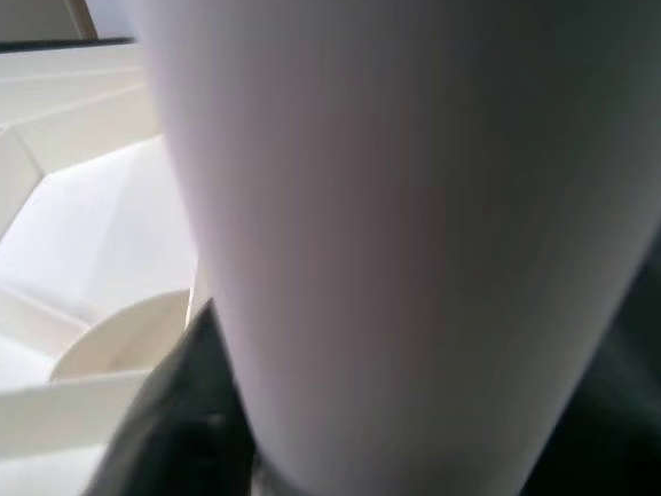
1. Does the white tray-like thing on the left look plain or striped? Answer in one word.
Plain
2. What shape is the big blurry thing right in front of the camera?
Rounded and tapered, narrower at the bottom
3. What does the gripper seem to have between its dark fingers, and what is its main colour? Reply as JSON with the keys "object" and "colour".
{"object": "smooth tapered object, possibly a cup", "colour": "pale grey"}
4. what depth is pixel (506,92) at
Close to 37mm.
